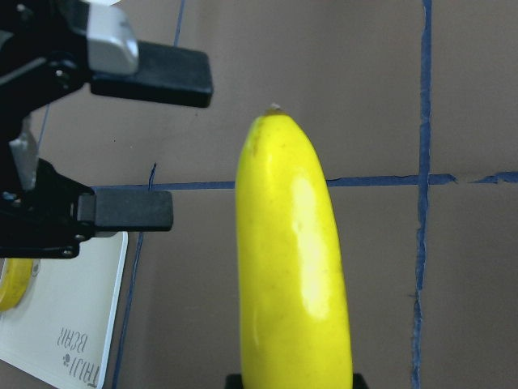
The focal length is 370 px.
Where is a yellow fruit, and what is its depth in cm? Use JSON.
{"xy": [295, 338], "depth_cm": 11.6}
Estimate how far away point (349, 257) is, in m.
0.39
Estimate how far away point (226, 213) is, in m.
0.49
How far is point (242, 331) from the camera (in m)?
0.13
